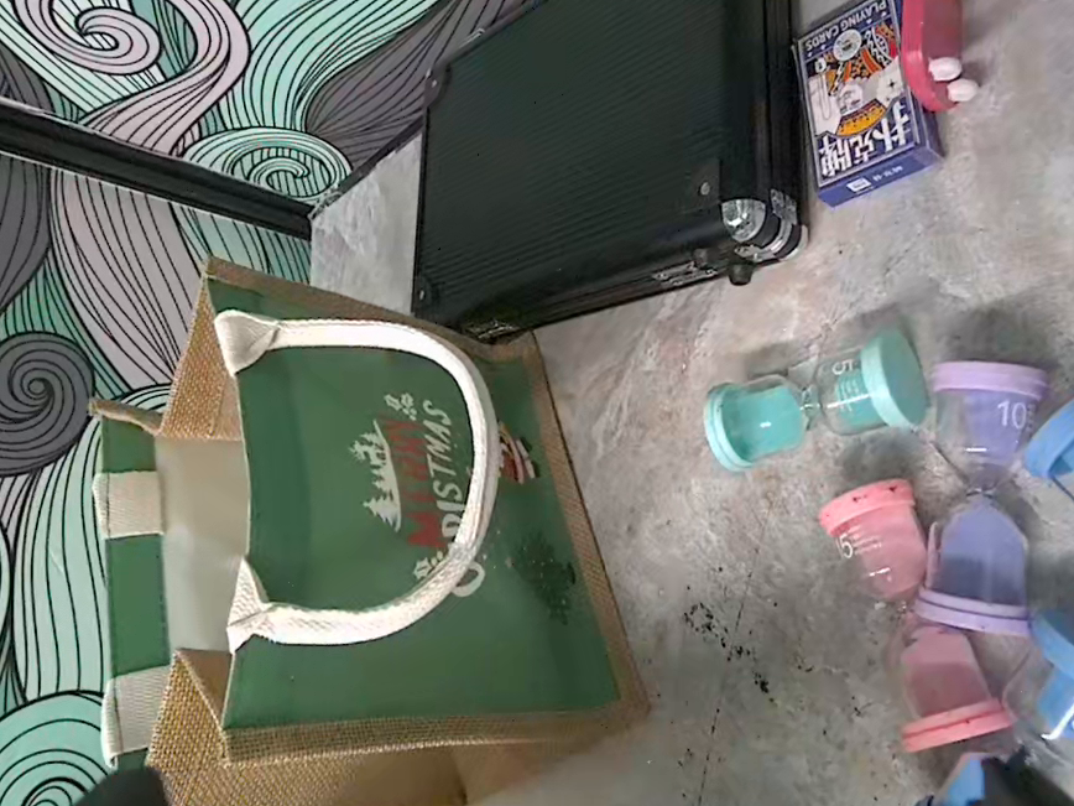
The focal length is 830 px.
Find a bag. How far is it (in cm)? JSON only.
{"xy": [281, 712], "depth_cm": 35.6}
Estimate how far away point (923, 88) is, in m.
0.398
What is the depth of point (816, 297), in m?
0.447
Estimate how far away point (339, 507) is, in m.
0.406
